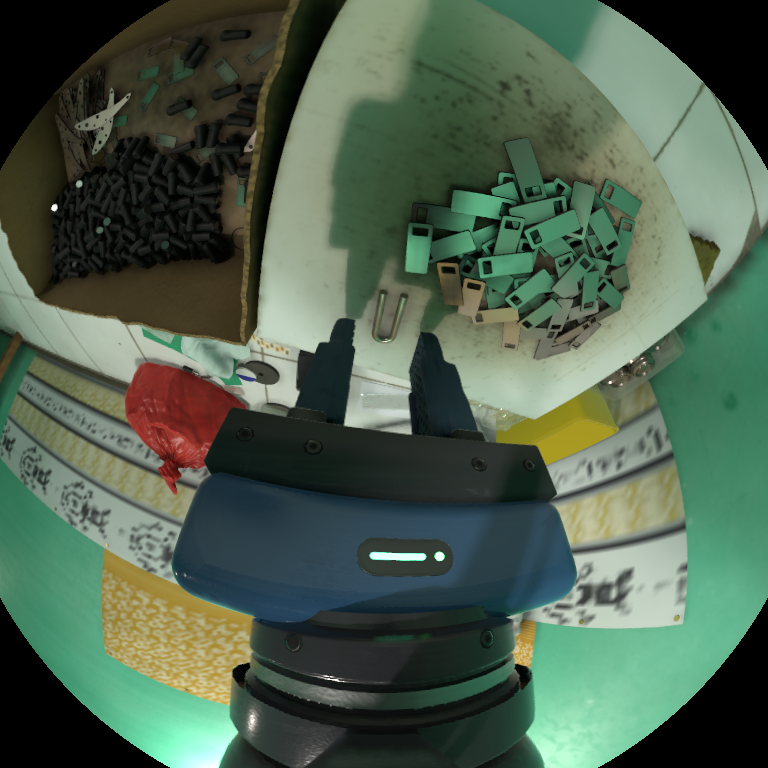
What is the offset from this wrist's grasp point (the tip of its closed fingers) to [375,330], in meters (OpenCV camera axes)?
(-0.005, -0.012, 0.015)

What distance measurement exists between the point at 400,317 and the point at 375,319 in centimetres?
1.5

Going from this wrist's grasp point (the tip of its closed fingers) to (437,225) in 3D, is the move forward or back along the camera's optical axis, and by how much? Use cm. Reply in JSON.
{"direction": "back", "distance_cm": 4.5}

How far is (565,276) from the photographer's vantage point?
111 millimetres

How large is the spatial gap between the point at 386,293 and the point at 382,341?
40 millimetres

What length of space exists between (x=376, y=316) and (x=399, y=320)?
0.047 ft

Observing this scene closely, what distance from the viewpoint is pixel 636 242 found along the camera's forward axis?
0.086 m

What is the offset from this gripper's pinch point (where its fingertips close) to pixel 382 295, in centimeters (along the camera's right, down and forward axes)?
(-0.1, -2.8, -0.9)

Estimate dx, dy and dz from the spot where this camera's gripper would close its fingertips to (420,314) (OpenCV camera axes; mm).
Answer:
(23, -21, 7)

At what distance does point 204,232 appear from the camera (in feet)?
0.596

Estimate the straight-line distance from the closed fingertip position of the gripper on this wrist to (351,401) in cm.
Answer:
33.8

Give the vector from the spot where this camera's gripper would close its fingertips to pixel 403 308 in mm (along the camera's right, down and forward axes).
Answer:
(12, -22, -2)

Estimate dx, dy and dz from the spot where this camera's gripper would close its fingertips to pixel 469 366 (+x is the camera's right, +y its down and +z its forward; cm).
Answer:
(6.7, 0.8, 4.8)

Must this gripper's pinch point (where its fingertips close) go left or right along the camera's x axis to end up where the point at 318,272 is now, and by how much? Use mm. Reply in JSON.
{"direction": "left", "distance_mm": 36}

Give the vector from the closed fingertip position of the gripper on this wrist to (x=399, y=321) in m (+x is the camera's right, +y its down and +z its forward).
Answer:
(0.010, -0.016, 0.007)

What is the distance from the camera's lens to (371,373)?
1.316 ft

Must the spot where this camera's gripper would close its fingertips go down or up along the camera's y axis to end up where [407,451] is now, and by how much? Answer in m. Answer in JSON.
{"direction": "down", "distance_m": 0.039}

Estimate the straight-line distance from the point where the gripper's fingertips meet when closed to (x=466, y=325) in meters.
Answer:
0.057

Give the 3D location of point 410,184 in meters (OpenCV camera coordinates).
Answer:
(0.012, -0.087, 0.092)

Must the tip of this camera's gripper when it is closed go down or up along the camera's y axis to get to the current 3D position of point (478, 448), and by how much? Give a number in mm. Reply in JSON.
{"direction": "down", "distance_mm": 40}
